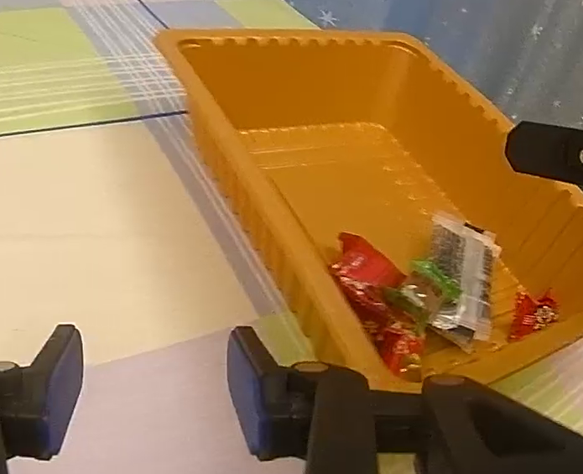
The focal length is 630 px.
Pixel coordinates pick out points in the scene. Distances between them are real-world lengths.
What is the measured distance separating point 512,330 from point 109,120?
282mm

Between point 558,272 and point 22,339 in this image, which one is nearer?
point 22,339

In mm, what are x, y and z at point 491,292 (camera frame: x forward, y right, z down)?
(373, 124, 35)

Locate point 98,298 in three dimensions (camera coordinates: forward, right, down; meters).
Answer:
(0.289, -0.091, 0.030)

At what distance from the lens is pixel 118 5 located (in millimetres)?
516

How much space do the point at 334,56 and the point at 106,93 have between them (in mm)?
162

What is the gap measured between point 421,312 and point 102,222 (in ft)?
0.566

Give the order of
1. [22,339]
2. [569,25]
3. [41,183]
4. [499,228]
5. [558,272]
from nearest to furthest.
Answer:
[22,339] < [41,183] < [558,272] < [499,228] < [569,25]

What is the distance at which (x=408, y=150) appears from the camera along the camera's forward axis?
1.511ft

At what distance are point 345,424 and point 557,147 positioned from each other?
0.169 meters

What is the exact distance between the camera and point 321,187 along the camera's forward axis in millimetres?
403

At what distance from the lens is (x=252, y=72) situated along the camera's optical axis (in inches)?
15.86

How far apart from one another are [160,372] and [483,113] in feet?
0.901

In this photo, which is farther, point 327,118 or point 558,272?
point 327,118

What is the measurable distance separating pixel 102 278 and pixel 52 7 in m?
0.307

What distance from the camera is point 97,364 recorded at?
263mm

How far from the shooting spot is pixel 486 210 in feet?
1.336

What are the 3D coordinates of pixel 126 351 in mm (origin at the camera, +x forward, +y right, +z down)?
(273, -73, 52)

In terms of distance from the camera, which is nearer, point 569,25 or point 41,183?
point 41,183

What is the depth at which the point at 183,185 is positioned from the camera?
366 mm

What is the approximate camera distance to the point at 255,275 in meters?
0.330

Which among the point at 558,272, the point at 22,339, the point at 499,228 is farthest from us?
the point at 499,228

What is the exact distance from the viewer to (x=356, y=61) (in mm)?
443
